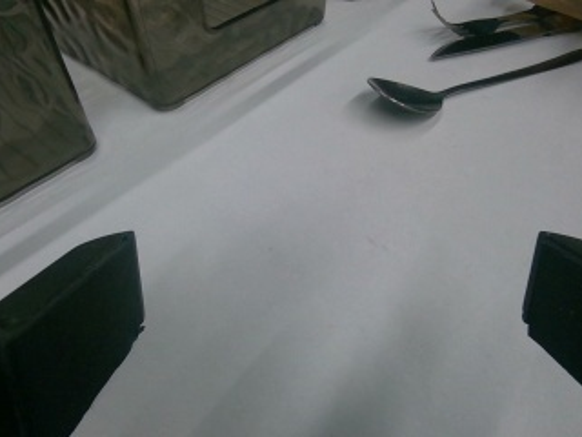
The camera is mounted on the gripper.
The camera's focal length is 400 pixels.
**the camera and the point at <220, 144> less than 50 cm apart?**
yes

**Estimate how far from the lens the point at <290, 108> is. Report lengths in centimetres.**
I'd estimate 22 cm.

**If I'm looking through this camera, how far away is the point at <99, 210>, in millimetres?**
169 mm, roughly.

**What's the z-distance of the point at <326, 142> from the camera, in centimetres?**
I'd say 20 cm.

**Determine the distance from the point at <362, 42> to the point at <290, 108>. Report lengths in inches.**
~4 in

